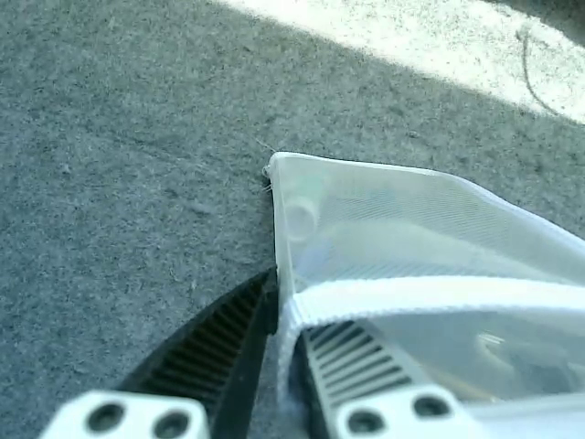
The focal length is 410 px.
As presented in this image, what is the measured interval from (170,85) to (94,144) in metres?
0.068

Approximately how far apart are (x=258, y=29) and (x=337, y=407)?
0.291 m

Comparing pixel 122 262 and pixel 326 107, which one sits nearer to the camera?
pixel 122 262

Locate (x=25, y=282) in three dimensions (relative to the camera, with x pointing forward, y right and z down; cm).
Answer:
(27.3, -17.6, 4.2)

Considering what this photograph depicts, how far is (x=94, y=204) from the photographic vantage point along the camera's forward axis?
0.928 feet

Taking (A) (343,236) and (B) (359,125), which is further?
(B) (359,125)

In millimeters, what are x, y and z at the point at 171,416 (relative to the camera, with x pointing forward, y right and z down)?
(73, -21, 35)

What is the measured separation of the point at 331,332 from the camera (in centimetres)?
10.3

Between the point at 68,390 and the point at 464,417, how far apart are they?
0.887ft

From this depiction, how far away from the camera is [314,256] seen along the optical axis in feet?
0.827

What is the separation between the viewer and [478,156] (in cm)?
30.1

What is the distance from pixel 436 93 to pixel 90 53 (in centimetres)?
25.4

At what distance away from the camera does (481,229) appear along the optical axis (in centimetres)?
27.0

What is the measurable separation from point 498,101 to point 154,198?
0.851ft

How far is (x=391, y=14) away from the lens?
0.314 meters

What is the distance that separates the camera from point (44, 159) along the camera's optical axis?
28.6cm

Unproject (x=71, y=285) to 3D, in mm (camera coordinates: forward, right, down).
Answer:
(274, -146, 44)

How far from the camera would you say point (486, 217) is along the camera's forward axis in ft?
0.897

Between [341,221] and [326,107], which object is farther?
[326,107]

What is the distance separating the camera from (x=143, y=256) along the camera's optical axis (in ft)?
0.916

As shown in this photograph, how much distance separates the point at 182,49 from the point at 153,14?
36 mm
